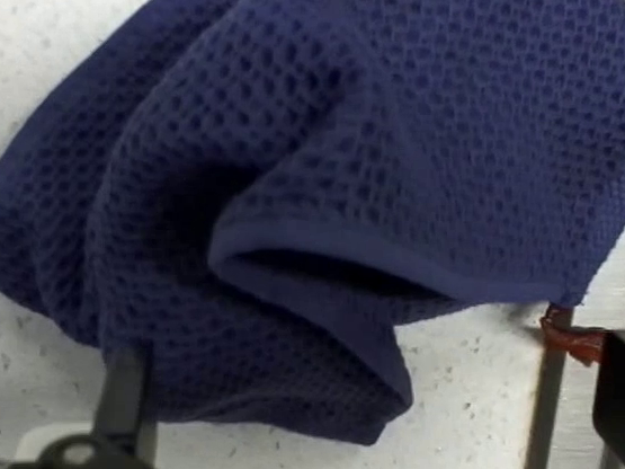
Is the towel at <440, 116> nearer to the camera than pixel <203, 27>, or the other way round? The towel at <440, 116>.
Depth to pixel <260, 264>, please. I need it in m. 0.185 metres.
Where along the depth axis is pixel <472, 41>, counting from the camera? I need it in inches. 9.0 inches.
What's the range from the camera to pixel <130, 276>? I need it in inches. 7.7 inches.
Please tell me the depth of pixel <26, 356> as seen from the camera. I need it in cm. 27.1 centimetres.
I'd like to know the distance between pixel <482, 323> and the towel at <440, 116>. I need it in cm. 10.2 centimetres.
